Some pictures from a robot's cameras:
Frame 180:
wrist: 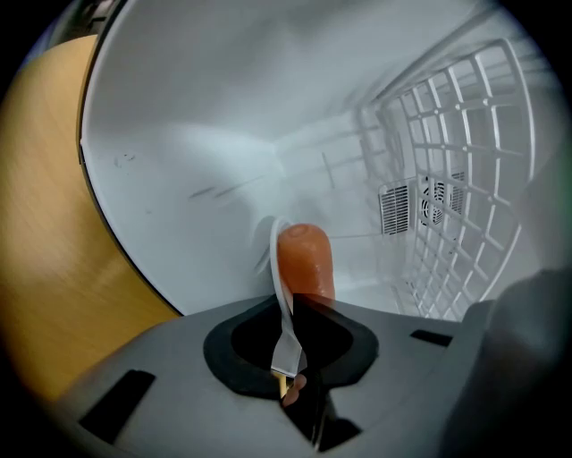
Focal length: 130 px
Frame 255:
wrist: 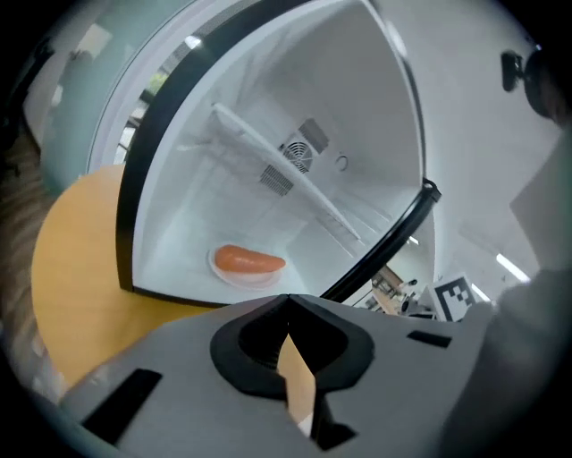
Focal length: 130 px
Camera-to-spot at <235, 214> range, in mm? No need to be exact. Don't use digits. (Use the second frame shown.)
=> three hundred thirty millimetres
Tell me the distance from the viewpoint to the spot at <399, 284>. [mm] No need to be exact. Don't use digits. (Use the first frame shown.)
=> two hundred thirty-nine millimetres
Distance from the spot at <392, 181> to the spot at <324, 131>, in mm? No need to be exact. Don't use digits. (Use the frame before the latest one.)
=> one hundred twenty-seven millimetres
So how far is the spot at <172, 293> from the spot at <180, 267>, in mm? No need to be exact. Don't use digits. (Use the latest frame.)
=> forty-two millimetres
